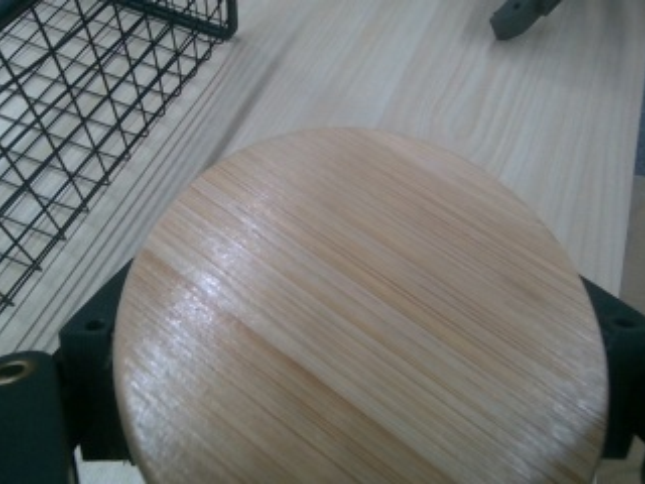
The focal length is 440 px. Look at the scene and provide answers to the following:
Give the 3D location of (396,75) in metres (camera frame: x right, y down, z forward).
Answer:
(0.035, -0.079, 0.211)

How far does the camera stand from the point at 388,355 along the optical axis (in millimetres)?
62

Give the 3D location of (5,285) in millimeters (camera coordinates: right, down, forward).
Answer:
(-108, 15, 141)

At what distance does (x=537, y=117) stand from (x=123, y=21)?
0.20m

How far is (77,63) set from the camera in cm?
19.2

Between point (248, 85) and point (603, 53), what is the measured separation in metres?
0.18

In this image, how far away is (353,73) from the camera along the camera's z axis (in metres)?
0.21

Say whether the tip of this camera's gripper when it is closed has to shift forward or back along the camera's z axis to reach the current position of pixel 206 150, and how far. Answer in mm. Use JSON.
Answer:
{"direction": "forward", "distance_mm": 64}

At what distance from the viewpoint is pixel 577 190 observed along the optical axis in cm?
18.9

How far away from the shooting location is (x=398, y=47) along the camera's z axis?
0.22m

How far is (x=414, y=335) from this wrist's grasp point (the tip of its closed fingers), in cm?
5.2

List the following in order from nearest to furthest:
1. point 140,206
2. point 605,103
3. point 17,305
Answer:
point 17,305 < point 140,206 < point 605,103

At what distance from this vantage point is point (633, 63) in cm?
23.3

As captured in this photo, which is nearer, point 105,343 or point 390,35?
point 105,343

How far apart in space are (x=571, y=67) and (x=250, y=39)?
16.1 centimetres

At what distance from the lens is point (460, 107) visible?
0.20 meters

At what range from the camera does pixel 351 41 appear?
0.718ft

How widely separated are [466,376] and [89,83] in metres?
0.20

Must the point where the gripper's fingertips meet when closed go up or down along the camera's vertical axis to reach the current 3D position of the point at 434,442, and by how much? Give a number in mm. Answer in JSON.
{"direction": "down", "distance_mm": 18}

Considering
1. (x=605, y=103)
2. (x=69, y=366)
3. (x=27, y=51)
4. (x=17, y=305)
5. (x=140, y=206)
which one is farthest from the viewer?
(x=605, y=103)

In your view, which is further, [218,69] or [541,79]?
[541,79]

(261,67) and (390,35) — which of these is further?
(390,35)

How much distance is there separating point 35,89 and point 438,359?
20.4cm

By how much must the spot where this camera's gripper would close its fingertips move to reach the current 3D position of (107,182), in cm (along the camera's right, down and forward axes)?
(-8.5, -3.0, 4.9)

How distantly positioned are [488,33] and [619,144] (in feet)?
0.28

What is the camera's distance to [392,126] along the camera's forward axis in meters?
0.20

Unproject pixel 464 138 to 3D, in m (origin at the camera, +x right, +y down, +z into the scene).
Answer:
(0.062, -0.046, 0.197)
